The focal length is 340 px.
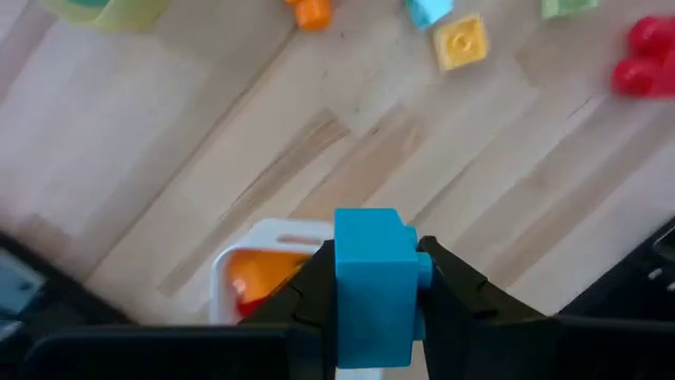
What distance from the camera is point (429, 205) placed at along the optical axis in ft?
1.041

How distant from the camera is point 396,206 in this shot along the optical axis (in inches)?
12.46

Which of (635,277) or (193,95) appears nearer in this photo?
(193,95)

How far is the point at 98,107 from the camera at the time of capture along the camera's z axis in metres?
0.285

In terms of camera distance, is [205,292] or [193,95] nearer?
[193,95]

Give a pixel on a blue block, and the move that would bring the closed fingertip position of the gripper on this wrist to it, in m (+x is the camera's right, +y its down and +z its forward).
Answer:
(373, 277), offset (-0.002, 0.000, -0.031)

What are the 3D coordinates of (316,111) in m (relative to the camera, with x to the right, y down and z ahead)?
(-0.020, -0.070, 0.292)

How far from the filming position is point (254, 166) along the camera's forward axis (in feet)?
0.994

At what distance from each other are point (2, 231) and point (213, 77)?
0.244m

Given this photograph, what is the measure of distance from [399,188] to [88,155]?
0.276 m

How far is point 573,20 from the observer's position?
0.280 m

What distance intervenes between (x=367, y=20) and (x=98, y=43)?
0.218 metres

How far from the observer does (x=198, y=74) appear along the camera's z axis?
281mm

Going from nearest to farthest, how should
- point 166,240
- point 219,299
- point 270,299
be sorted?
point 270,299, point 219,299, point 166,240

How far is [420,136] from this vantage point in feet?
0.987

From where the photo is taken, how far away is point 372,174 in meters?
0.308

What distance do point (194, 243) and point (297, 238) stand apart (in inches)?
4.58

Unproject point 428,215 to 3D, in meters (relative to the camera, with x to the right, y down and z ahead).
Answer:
(0.083, 0.021, 0.320)
